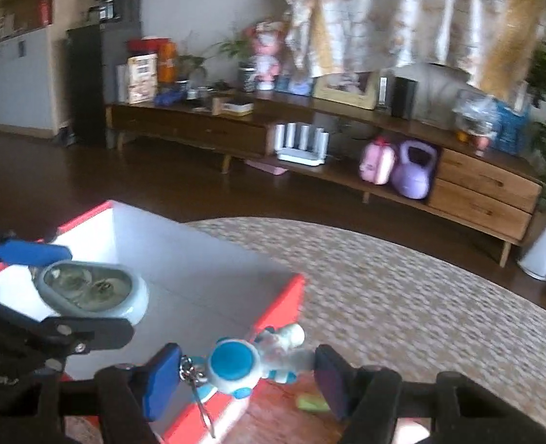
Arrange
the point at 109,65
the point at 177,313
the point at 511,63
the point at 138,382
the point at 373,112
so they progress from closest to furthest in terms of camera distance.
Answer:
the point at 138,382 < the point at 177,313 < the point at 511,63 < the point at 373,112 < the point at 109,65

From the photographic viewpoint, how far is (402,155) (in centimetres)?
160.1

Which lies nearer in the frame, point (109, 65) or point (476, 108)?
point (476, 108)

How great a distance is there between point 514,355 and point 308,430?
0.327 metres

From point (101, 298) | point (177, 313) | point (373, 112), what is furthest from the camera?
point (373, 112)

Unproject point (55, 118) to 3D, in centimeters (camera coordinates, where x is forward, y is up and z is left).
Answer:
(247.7, 90.0, 174.0)

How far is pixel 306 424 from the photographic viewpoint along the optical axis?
0.310 m

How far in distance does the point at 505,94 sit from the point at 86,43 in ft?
8.156

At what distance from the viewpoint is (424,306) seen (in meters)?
0.482

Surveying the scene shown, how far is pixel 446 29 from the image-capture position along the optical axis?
1.382 meters

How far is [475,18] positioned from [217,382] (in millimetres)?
1815

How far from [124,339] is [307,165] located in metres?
1.745

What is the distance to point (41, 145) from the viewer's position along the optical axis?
2497 mm

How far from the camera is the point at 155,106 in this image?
2.036m

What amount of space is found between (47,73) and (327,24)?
2145 mm

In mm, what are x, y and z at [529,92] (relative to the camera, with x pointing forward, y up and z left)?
(1278, 634, -1180)

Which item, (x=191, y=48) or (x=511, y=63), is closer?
(x=511, y=63)

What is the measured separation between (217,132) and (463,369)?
1757mm

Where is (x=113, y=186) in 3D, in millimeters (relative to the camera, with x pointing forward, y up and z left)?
(1886, 218, 884)

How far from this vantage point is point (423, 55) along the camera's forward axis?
4.938ft

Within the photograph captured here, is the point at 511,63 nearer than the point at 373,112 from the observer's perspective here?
Yes

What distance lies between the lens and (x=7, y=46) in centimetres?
240.3

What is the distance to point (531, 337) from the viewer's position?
43.7 centimetres
